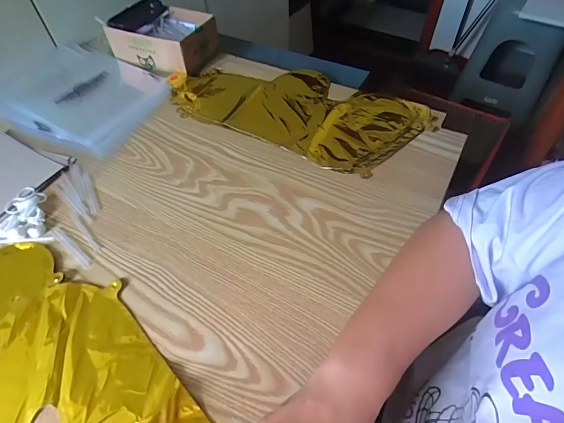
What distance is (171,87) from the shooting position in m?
0.659

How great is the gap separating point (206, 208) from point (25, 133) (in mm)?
371

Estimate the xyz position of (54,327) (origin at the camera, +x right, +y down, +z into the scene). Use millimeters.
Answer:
(-244, 124, 375)

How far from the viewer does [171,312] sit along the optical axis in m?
0.386

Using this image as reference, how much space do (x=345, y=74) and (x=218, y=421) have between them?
714 mm

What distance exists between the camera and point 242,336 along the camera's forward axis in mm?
366

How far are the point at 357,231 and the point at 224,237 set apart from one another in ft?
0.558

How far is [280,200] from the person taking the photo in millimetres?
482

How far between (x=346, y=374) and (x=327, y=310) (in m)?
0.110

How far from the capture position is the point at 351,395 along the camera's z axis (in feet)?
0.878

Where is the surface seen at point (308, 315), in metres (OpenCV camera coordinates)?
(0.029, 0.113, 0.378)

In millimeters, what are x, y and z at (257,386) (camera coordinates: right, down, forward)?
(-24, 168, 336)

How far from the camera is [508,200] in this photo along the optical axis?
29.5 cm

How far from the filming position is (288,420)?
25.8 centimetres

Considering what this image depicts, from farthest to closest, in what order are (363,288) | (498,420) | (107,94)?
(107,94), (363,288), (498,420)

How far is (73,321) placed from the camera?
0.378m

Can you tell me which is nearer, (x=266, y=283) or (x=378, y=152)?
(x=266, y=283)

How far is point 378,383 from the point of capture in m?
0.282

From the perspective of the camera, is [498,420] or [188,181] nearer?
[498,420]

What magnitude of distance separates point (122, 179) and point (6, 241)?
16.1cm

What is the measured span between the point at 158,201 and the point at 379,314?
334 mm

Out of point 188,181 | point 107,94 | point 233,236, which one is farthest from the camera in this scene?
point 107,94

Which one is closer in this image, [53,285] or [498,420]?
[498,420]
